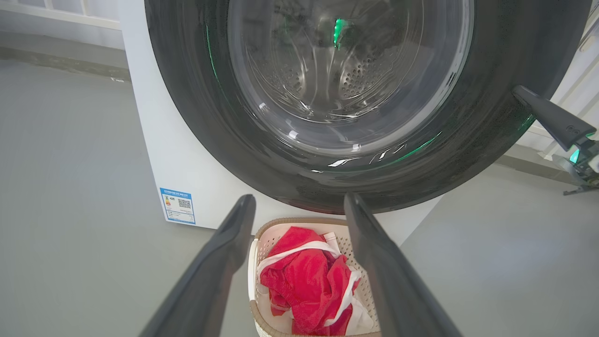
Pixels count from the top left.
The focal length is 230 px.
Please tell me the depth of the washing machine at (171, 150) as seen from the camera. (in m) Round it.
0.43
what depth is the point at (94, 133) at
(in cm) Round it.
67
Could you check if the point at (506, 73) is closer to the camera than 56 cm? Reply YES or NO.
YES.
